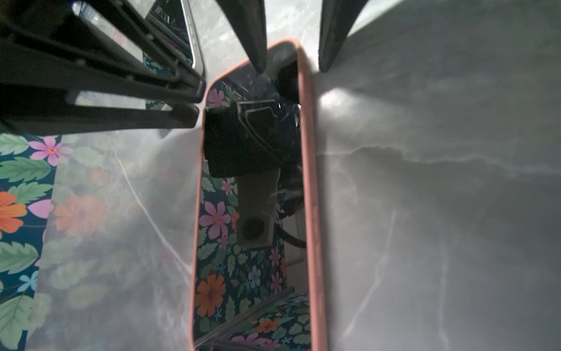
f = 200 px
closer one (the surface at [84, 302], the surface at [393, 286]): the surface at [393, 286]
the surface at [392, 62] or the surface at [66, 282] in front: the surface at [392, 62]
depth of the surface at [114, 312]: 175 mm
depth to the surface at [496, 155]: 60 mm
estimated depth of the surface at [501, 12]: 65 mm
